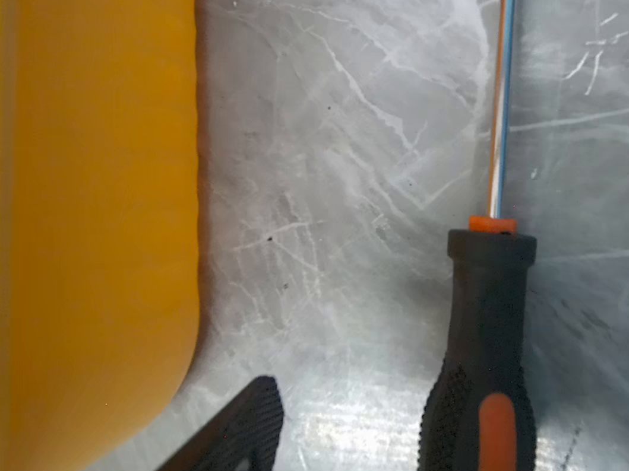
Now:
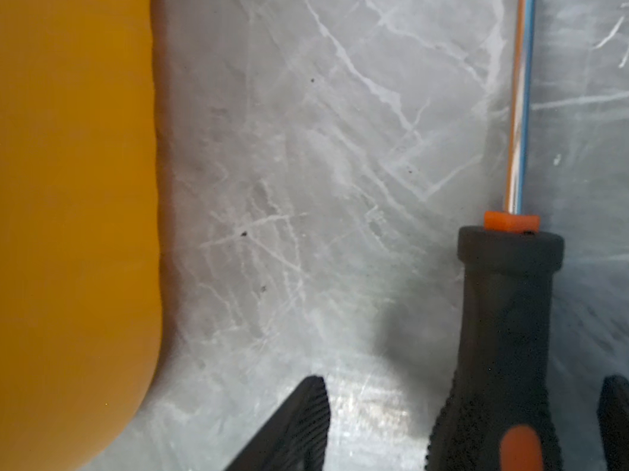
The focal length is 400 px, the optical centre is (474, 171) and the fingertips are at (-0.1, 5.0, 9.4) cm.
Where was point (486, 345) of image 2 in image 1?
[469, 329]
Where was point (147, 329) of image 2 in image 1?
[185, 322]
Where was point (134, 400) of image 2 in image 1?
[172, 385]
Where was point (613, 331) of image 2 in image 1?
[583, 321]
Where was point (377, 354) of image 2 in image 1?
[381, 342]
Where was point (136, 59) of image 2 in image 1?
[181, 91]
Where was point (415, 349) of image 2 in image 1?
[414, 337]
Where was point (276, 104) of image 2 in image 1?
[298, 128]
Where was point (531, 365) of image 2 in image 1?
[508, 348]
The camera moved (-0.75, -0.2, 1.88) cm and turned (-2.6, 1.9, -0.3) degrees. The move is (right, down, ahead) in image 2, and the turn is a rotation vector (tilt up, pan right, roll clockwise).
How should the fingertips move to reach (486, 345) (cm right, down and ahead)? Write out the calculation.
Match in image 1: (469, 329)
Lens distortion: small
Without the rotation = (469, 329) rotated by (2.6, -1.9, 0.3) degrees = (455, 308)
Parallax in y = 308 − 345 = -37 px
Pixels from centre = 308 − 171 = 137 px
Depth = (focal length × move down − pixels from centre × move ahead) ÷ parallax = (400 × (-0.2) − 137 × 1.88) ÷ (-37) = (-80 − 257.56) ÷ (-37) = -337.56 ÷ (-37) = 9.1 cm
Right of the camera ≈ 0.3 cm
Down from the camera ≈ 3.7 cm
Offset = (right, down, depth) − fingertips = (0.3, 3.7, 9.1) − (-0.1, 5.0, 9.4) = (0.4, -1.3, -0.3) cm
Would closing now pinch that exact spot? maybe
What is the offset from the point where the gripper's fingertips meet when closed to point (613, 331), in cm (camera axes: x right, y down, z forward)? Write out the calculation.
Match in image 1: (583, 321)
Lens distortion: small
Without the rotation = (583, 321) rotated by (2.6, -1.9, 0.3) degrees = (567, 300)
Parallax in x = 567 − 613 = -46 px
Pixels from centre = 567 − 474 = 93 px
Depth = (focal length × move right − pixels from centre × move ahead) ÷ parallax = (400 × (-0.75) − 93 × 1.88) ÷ (-46) = (-300 − 174.84) ÷ (-46) = -474.84 ÷ (-46) = 10.3 cm
Right of the camera ≈ 3.6 cm
Down from the camera ≈ 3.9 cm
Offset = (right, down, depth) − fingertips = (3.6, 3.9, 10.3) − (-0.1, 5.0, 9.4) = (3.7, -1.1, 0.9) cm
Would closing now pinch that exact spot? maybe
